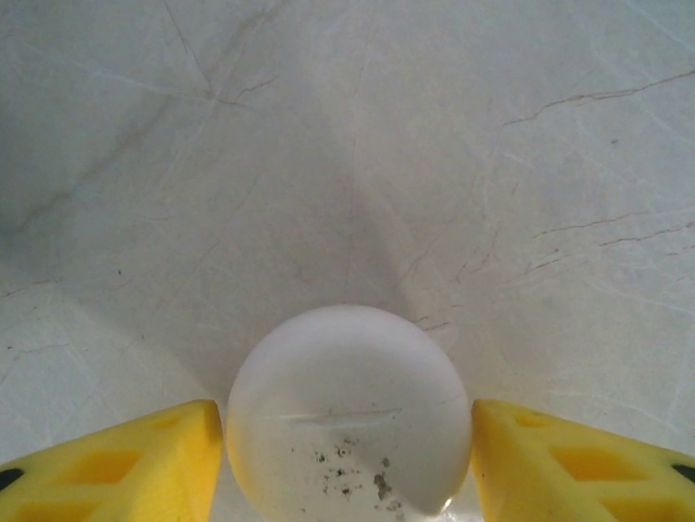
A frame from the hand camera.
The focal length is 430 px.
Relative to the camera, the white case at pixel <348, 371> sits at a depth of 76 mm.
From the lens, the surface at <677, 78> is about 90 mm away.
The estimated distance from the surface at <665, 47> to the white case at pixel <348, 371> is 95 mm.
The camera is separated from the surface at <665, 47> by 90 mm.
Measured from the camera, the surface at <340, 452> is 75 mm away.
